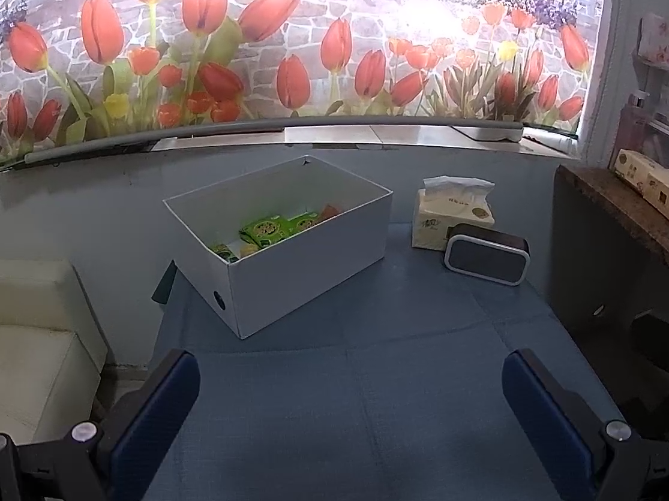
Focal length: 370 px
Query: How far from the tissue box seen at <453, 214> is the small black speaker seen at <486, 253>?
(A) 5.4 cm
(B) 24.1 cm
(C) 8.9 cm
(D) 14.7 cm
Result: (C) 8.9 cm
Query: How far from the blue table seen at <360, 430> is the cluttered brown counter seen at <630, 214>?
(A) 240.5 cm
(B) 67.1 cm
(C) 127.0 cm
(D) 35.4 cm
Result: (B) 67.1 cm
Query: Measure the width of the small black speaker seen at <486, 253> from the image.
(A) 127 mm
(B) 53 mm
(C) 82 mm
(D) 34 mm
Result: (C) 82 mm
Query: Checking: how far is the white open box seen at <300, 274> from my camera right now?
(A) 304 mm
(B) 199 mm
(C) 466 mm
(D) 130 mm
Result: (C) 466 mm
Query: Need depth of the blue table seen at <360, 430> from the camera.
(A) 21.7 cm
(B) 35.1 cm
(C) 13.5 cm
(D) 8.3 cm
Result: (B) 35.1 cm
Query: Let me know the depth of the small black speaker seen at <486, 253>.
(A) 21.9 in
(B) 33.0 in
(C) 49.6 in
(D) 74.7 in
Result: (A) 21.9 in
